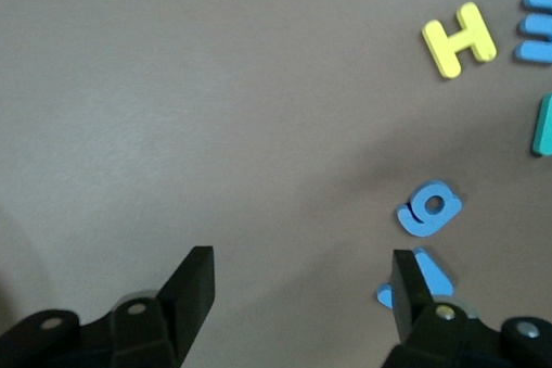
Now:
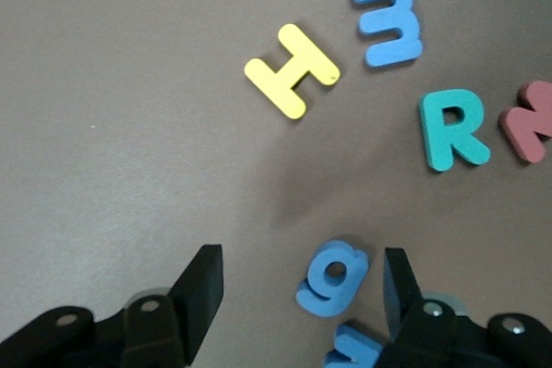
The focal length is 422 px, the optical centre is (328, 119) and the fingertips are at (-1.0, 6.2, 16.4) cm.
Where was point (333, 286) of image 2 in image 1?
[429, 214]
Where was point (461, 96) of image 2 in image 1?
out of view
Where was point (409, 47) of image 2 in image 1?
out of view
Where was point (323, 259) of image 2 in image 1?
[429, 191]
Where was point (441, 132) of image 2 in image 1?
out of view
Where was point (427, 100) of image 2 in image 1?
out of view
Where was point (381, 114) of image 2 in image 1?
[512, 96]
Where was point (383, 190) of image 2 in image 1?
[490, 155]
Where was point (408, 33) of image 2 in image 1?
out of view
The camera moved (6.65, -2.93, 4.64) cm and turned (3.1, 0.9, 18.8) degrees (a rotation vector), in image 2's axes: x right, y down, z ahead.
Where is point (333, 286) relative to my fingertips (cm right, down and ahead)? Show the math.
Match in image 1: (429, 214)
Lens distortion: small
Without the rotation = (429, 214) rotated by (-3.1, -0.9, -18.8) degrees = (452, 200)
Parallax in x = 452 − 333 = 119 px
Pixels from centre = 452 − 328 = 124 px
Depth = (focal length × move right − pixels from centre × move ahead) / parallax = (422 × 6.65 − 124 × 4.64) / 119 = (2806.3 − 575.36) / 119 = 2230.94 / 119 = 18.7 cm
Right of the camera = (x − centre x) × depth / focal length = (333 − 328) × 18.7 / 422 = 0.2 cm
Down from the camera = (y − centre y) × depth / focal length = (286 − 119) × 18.7 / 422 = 7.4 cm
Offset = (right, down, depth) − fingertips = (0.2, 7.4, 18.7) − (-1.0, 6.2, 16.4) = (1.2, 1.2, 2.3) cm
Between the fingers? no
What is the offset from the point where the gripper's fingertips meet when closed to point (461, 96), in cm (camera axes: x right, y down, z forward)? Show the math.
Match in image 1: out of view, so can't triangulate
Depth by eye ≈ 17.8 cm
Right of the camera = (x − centre x) × depth / focal length = (461 − 328) × 17.8 / 422 = 5.6 cm
Down from the camera = (y − centre y) × depth / focal length = (96 − 119) × 17.8 / 422 = -1.0 cm
Offset = (right, down, depth) − fingertips = (5.6, -1.0, 17.8) − (-1.0, 6.2, 16.4) = (6.6, -7.2, 1.4) cm
Between the fingers? no
